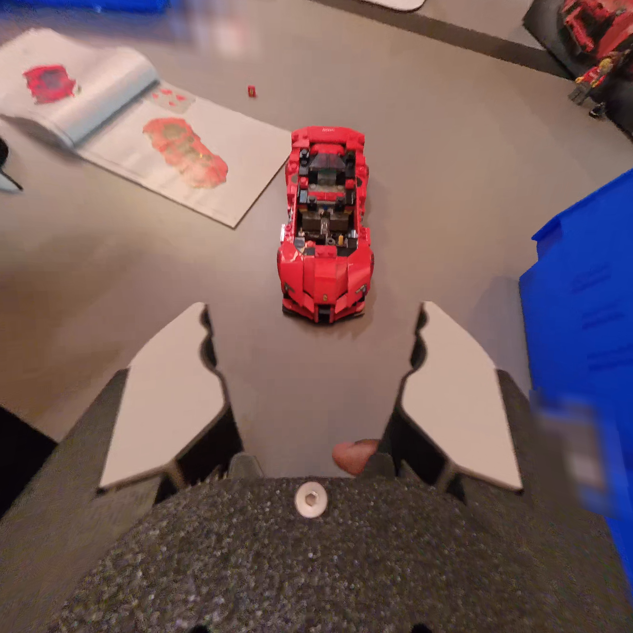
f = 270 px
Given pixel (322, 108) and pixel (479, 256), return the one closer to the camera.

Pixel (479, 256)

Given pixel (129, 9) and pixel (501, 146), return the one closer to the camera.

Pixel (501, 146)

Given pixel (294, 122) and pixel (314, 558), return the one closer to the camera.

Pixel (314, 558)

Report the depth value at pixel (423, 108). Report lengths in mm.

296 mm

need distance pixel (314, 558) to pixel (479, 256)
Report lengths in mm.

252 mm

What's the spatial distance between pixel (322, 108) and pixel (423, 108) in mm?

113 mm

